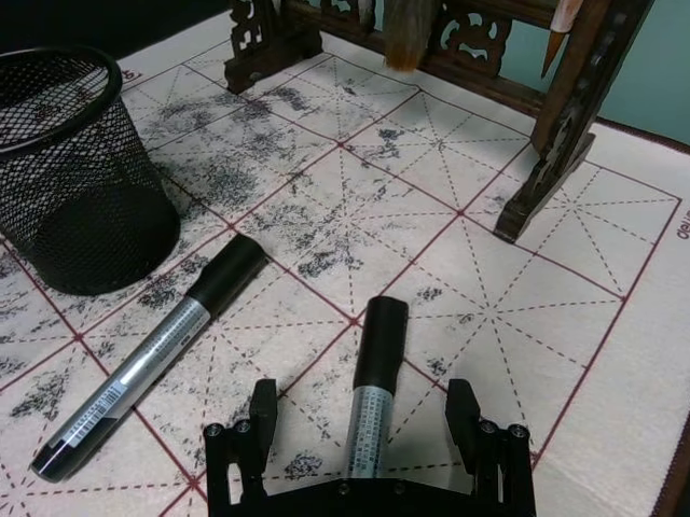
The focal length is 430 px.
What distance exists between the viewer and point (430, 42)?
10.10 inches

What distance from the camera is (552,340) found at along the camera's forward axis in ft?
0.672

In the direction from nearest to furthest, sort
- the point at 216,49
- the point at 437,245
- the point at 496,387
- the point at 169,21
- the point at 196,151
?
the point at 496,387
the point at 437,245
the point at 196,151
the point at 216,49
the point at 169,21

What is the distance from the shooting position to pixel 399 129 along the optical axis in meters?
0.314

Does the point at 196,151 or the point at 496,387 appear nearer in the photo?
the point at 496,387

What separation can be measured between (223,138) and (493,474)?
0.900 ft

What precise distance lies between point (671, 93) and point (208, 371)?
34.3 centimetres

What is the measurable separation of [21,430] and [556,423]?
0.233 meters

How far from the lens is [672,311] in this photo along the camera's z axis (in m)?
0.212

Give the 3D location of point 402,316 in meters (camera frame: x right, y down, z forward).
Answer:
(0.028, 0.027, 0.199)

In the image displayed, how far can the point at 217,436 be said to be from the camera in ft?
0.446

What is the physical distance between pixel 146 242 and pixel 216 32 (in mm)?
291

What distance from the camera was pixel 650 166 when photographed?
281mm

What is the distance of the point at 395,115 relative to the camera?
0.325 metres

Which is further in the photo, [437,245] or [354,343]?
[437,245]

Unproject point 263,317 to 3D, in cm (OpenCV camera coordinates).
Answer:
(-4.1, 3.0, 21.8)

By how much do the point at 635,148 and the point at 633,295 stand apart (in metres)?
0.133

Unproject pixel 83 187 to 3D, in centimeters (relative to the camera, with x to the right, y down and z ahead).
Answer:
(-11.4, -3.1, 18.6)

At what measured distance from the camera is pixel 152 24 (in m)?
0.436

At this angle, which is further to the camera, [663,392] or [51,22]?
[51,22]

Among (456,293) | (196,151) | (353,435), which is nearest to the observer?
(353,435)

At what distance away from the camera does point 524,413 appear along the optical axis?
0.184 m

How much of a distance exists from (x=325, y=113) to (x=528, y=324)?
0.708 feet
